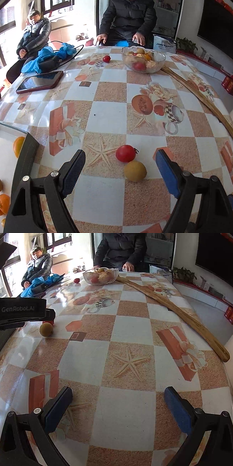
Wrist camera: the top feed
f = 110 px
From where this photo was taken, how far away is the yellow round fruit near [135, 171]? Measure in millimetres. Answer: 110 millimetres.
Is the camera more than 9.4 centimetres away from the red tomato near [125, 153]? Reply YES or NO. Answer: YES.
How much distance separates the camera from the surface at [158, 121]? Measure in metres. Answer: 0.179 metres.
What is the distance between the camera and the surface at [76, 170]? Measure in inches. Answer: 3.2 inches.
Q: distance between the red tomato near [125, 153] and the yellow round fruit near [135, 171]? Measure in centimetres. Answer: 2.4 centimetres.
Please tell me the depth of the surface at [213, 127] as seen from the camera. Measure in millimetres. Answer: 172 millimetres.
